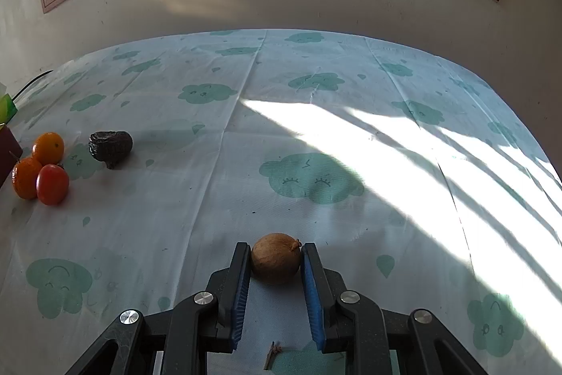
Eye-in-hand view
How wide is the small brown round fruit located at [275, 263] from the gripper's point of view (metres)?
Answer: I'd estimate 0.023 metres.
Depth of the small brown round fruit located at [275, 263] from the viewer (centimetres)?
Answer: Depth: 10.7 centimetres.
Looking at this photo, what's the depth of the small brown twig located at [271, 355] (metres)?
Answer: Roughly 0.096 metres.
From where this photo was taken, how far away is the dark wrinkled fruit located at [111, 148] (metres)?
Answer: Roughly 0.158 metres from the viewpoint.
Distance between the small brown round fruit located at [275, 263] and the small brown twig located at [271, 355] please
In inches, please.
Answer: Roughly 1.8 inches in a straight line.
